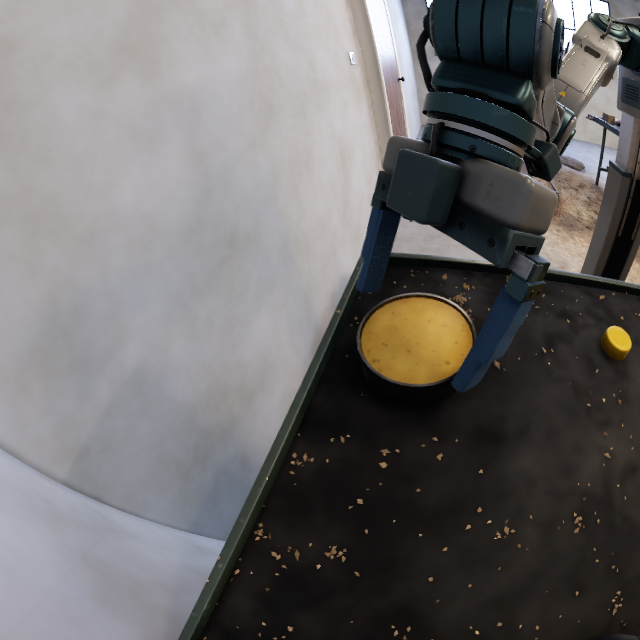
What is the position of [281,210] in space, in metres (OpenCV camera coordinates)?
(-0.132, -0.375, 1.006)

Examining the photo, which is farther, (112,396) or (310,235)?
(310,235)

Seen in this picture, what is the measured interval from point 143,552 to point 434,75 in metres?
0.672

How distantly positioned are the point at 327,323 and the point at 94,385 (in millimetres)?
1140

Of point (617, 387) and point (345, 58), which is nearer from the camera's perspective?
point (617, 387)

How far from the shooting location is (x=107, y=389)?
49.9cm

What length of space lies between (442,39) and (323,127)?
130.4 cm

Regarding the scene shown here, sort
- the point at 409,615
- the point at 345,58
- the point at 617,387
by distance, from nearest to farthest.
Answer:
the point at 409,615, the point at 617,387, the point at 345,58

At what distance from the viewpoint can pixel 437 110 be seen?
0.128m

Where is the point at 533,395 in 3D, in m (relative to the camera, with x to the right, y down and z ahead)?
(0.165, 0.058, 0.194)

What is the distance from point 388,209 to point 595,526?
28.1cm

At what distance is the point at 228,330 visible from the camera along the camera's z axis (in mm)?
839

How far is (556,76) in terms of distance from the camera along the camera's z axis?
0.094 metres

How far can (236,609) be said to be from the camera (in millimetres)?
134

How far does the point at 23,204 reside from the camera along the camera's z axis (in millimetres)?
299

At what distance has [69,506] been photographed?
0.317 m

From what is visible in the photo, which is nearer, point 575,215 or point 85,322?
point 85,322

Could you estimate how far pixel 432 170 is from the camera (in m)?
0.131

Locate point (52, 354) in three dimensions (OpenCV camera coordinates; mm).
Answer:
(-460, 59, 387)

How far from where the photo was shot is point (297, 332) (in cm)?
122.6

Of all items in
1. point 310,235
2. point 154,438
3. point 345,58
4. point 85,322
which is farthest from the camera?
point 345,58

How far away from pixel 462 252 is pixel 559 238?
0.844 meters

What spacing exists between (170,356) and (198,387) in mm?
135
